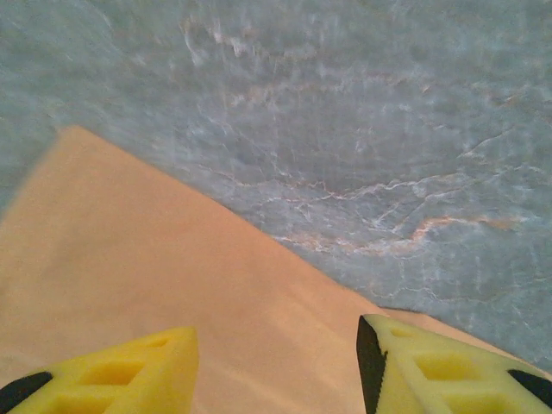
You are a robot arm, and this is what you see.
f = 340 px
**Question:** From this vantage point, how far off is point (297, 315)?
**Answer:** About 199 millimeters

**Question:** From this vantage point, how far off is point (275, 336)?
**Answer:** About 196 millimeters

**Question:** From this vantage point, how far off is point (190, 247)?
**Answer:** About 190 millimeters

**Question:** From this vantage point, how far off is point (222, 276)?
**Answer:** About 192 millimeters

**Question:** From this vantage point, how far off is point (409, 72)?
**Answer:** About 224 millimeters

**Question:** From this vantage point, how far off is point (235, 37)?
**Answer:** About 202 millimeters

